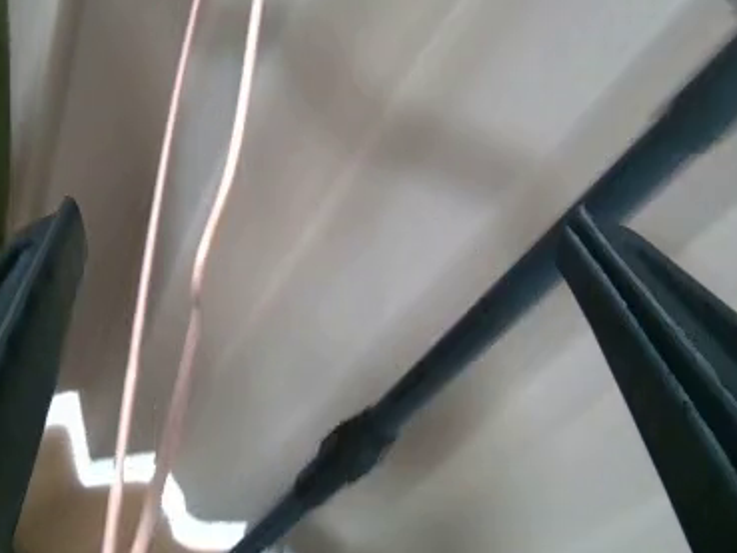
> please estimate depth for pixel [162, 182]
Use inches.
24.6 inches
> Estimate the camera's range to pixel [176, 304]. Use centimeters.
74.9 centimeters
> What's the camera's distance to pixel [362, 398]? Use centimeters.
77.6 centimeters
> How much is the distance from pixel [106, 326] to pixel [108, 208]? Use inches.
8.2 inches
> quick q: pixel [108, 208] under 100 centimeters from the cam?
yes
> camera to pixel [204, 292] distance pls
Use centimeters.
72.1 centimeters
